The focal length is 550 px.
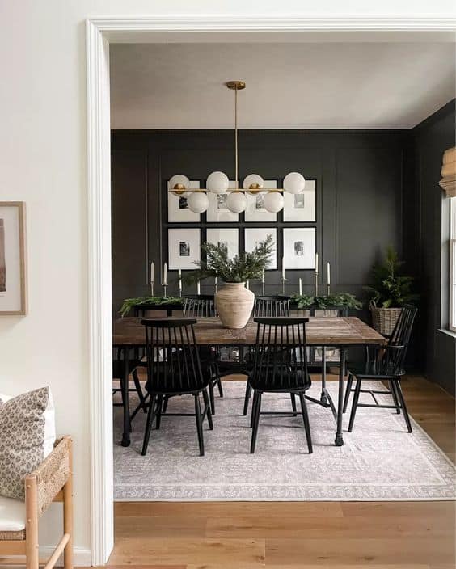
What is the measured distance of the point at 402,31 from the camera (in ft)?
7.79

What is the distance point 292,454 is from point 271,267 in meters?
3.06

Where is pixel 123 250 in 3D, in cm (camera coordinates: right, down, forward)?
(-124, -41, 651)

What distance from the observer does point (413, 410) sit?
479 cm

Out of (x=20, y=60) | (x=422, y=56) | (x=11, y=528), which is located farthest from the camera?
(x=422, y=56)

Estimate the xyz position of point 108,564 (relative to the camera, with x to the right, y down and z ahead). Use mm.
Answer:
(-537, 1261, 2480)

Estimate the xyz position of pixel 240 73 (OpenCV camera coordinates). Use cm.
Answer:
(10, -165, 430)

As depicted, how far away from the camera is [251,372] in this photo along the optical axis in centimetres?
429

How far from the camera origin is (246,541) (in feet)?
8.80

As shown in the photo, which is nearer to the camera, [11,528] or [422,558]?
[11,528]

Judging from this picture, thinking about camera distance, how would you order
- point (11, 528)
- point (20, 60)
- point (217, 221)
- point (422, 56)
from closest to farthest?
point (11, 528)
point (20, 60)
point (422, 56)
point (217, 221)

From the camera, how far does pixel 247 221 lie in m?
6.46

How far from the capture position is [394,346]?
4.23 m

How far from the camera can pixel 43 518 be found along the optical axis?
2.46 metres

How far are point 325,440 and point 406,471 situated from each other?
0.69 m

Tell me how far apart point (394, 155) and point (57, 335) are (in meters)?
5.06

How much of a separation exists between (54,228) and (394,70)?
10.1 feet

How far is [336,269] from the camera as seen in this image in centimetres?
648

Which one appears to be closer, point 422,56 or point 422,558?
point 422,558

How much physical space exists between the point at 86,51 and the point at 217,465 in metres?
2.55

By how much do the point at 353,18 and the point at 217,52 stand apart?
1.68 metres

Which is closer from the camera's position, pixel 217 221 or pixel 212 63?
pixel 212 63

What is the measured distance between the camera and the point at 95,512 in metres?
2.45
